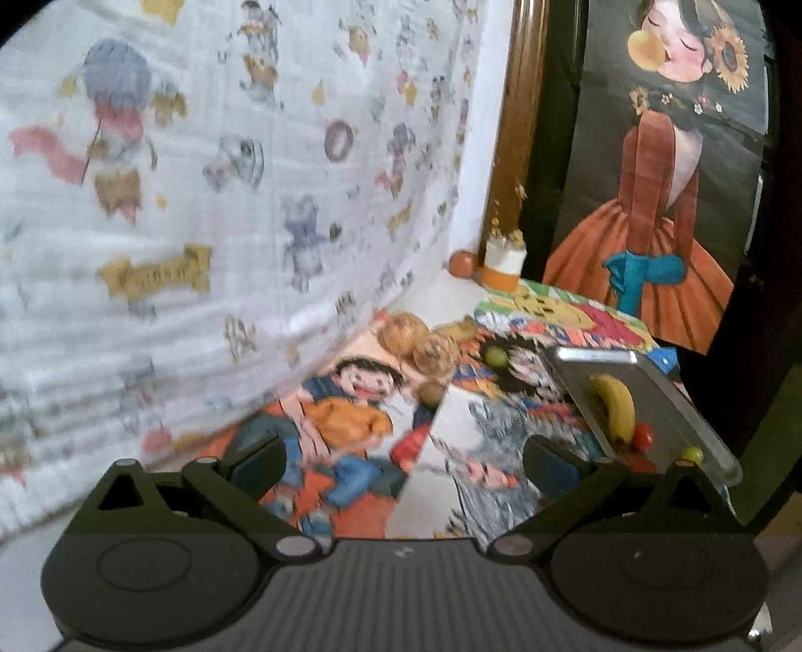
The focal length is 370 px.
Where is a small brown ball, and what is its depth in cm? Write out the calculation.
Pixel: (402, 331)
Edges: (387, 351), (416, 316)
Size in pixels = sqrt((416 - 387)**2 + (351 - 316)**2) = 45 px
Actual size ~ 5.4 cm
Depth = focal length * actual size / size in pixels = 370 * 5.4 / 45 = 44.4 cm
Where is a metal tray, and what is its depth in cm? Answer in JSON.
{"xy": [677, 426], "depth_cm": 37.8}
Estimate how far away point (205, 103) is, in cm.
14.1
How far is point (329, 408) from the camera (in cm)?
33.8
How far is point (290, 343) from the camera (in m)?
0.284
